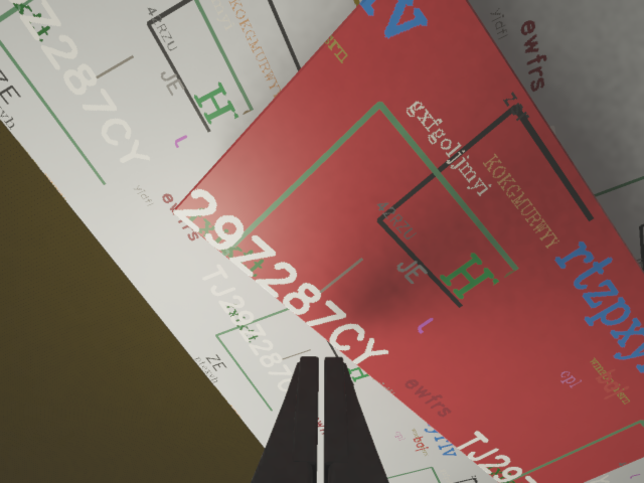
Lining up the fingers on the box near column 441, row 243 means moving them 4.4cm right and 4.0cm up.
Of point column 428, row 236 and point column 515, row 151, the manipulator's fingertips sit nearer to point column 428, row 236.
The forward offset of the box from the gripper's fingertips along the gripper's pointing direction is 2.3cm.
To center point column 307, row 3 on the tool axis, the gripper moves 0.6cm left and 12.4cm up.
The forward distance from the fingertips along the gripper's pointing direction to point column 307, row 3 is 7.7cm.
